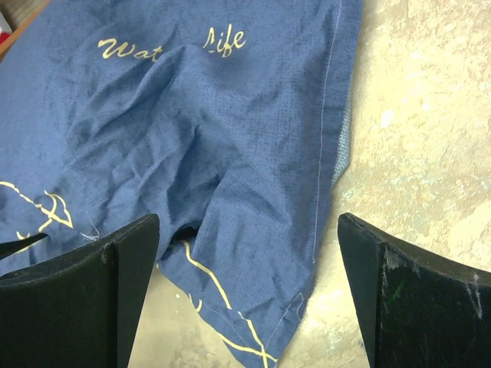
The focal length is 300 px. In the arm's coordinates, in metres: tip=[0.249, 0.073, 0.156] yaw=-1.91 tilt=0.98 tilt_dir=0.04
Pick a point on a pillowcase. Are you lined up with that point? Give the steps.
Pillowcase: pixel (284, 349)
Going straight down, the gripper lands at: (317, 204)
Offset right in the picture ≈ -0.040 m
Offset up in the picture ≈ -0.150 m
Picture right, in the arm's axes = (cos(yaw), sin(yaw)) = (cos(-1.91), sin(-1.91)) = (-0.333, -0.943)
Picture up, in the arm's axes = (-sin(yaw), cos(yaw)) = (0.943, -0.333)
Move = offset right × picture right + offset up × picture up = -0.040 × (-0.333, -0.943) + (-0.150) × (0.943, -0.333) = (-0.128, 0.088) m
Target = tip + move = (0.249, 0.073) + (-0.128, 0.088) = (0.121, 0.161) m
Length of the move = √((-0.128)² + 0.088²) = 0.155 m
Lined up (within 0.02 m)? 0.155 ≥ 0.02, so no
